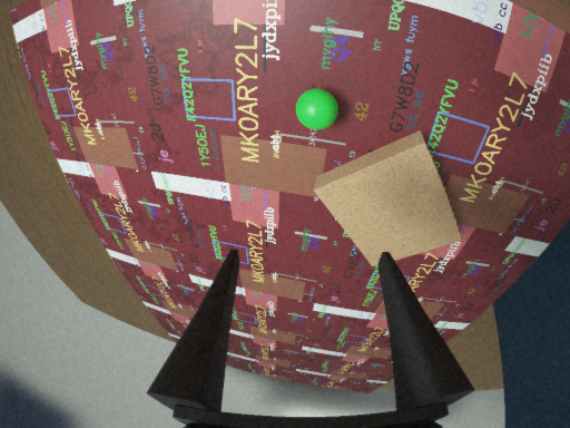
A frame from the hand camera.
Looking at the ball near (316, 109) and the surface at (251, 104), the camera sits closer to the ball near (316, 109).
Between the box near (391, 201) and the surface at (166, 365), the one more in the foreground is the surface at (166, 365).
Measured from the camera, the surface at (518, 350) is 103 cm away.
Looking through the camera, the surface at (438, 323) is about 56 cm away.
